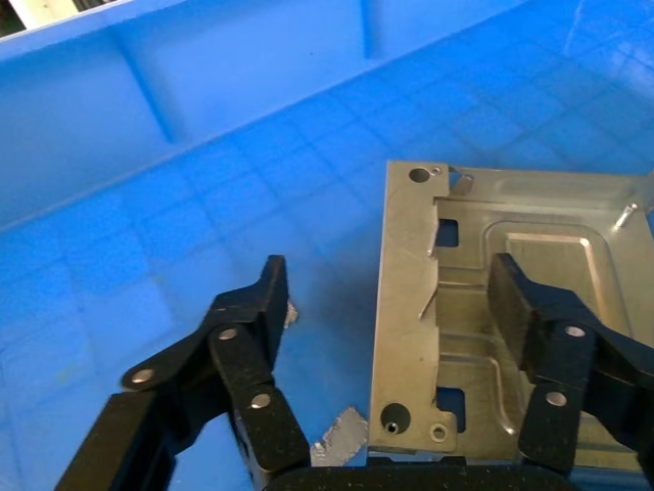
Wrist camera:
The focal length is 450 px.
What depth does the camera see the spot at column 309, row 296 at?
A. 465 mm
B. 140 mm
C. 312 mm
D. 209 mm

D

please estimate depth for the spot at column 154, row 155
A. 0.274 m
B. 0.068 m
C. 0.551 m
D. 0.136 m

A

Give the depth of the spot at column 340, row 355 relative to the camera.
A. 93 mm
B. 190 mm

B

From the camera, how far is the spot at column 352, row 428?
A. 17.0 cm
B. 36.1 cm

A

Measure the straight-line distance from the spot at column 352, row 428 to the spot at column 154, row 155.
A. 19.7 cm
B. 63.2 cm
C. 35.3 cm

A

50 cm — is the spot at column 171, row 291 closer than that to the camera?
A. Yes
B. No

A

